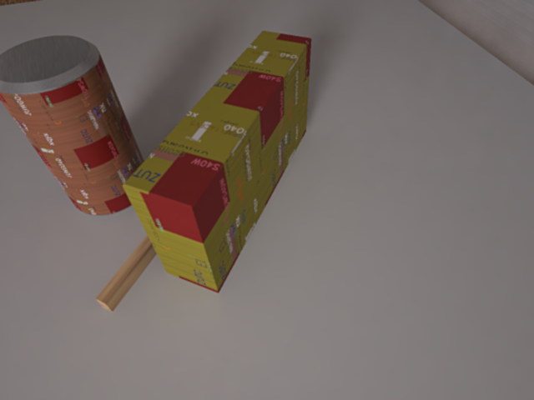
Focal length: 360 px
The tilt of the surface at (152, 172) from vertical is 90 deg.
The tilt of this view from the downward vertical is 40 deg.
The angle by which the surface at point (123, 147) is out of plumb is 0 deg.
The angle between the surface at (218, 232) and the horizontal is 90 deg.
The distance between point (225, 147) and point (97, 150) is 10.3 cm.
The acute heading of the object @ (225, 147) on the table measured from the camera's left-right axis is 67 deg.
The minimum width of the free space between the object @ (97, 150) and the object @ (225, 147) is 5.8 cm.
